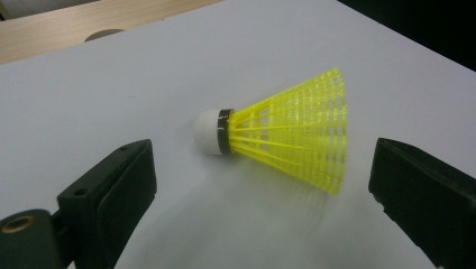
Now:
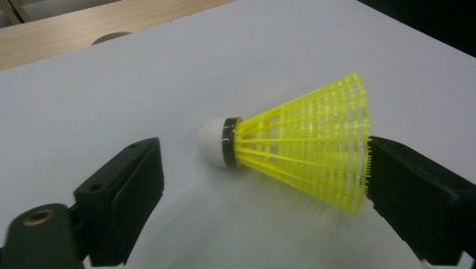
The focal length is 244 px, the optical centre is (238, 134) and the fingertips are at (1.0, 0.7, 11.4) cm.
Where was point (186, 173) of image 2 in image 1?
[184, 162]
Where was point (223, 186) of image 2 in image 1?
[219, 173]
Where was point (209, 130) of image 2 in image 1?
[204, 120]
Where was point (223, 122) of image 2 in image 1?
[218, 113]
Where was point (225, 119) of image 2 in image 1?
[219, 110]
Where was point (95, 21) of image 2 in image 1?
[87, 18]
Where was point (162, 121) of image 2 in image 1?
[158, 114]
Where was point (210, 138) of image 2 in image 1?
[206, 127]
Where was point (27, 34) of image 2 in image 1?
[17, 30]
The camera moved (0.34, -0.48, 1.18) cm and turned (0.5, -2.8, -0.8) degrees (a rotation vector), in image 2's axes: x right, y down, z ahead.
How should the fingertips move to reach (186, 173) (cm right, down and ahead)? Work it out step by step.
Same point in image 1: (184, 162)
Lens distortion: small
Without the rotation = (184, 162) rotated by (-0.5, 2.8, 0.8) degrees = (196, 163)
Disparity in x = 196 − 186 = 10 px
Pixels from centre = 196 − 238 = -42 px
Depth = (focal length × move right − pixels from centre × move ahead) ÷ disparity = (244 × 0.34 − (-42) × 1.18) ÷ 10 = (82.96 − (-49.56)) ÷ 10 = 132.52 ÷ 10 = 13.3 cm
Right of the camera = (x − centre x) × depth ÷ focal length = (186 − 238) × 13.3 ÷ 244 = -2.8 cm
Down from the camera = (y − centre y) × depth ÷ focal length = (173 − 134) × 13.3 ÷ 244 = 2.1 cm
Offset = (right, down, depth) − fingertips = (-2.8, 2.1, 13.3) − (1.0, 0.7, 11.4) = (-3.8, 1.4, 1.9) cm
Between the fingers? no
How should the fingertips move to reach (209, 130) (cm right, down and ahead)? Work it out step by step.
Same point in image 1: (204, 120)
Lens distortion: small
Without the rotation = (204, 120) rotated by (-0.5, 2.8, 0.8) degrees = (216, 122)
Disparity in y = 122 − 130 = -8 px, too small to triangulate
Depth by eye ≈ 12.7 cm
Right of the camera = (x − centre x) × depth ÷ focal length = (209 − 238) × 12.7 ÷ 244 = -1.5 cm
Down from the camera = (y − centre y) × depth ÷ focal length = (130 − 134) × 12.7 ÷ 244 = -0.2 cm
Offset = (right, down, depth) − fingertips = (-1.5, -0.2, 12.7) − (1.0, 0.7, 11.4) = (-2.5, -0.9, 1.3) cm
Between the fingers? no
